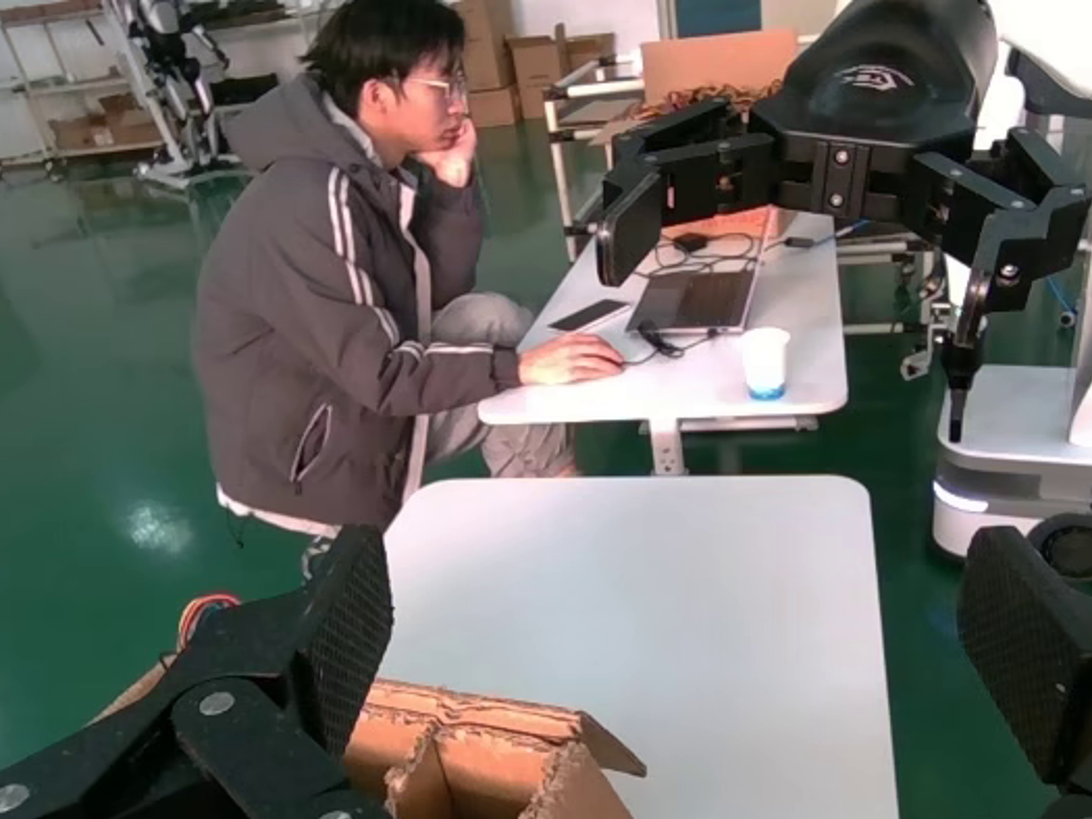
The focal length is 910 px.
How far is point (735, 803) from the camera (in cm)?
71.9
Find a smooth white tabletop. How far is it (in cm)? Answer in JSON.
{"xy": [660, 624], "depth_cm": 90.5}
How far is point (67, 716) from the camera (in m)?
1.982
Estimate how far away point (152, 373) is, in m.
3.480
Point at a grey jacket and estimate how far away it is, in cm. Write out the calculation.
Position in the image: (346, 273)
Edges: (196, 325), (473, 277)
Span in pixels = √((473 - 196)² + (325 - 277)²) = 281 px
Real span ≈ 48.1 cm
Depth = focal length × real span / span in pixels = 910 × 48.1 / 281 = 155.8 cm
